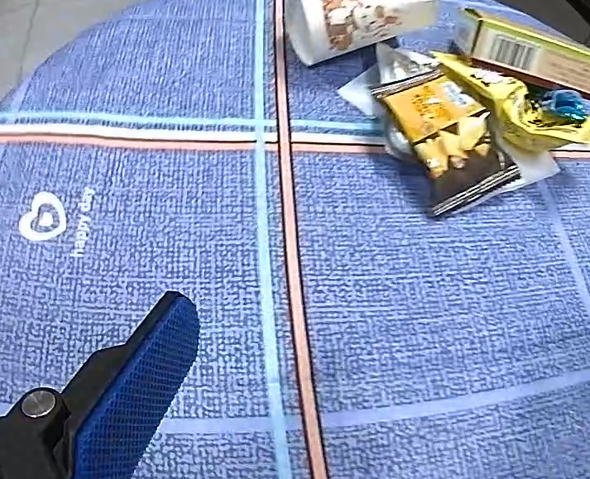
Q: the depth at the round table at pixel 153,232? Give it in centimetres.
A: 24.5 cm.
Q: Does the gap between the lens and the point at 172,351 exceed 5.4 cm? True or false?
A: True.
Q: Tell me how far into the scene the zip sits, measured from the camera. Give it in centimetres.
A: I can't tell, because I don't see any zip.
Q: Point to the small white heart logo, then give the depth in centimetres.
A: 41,222, 23.9 cm
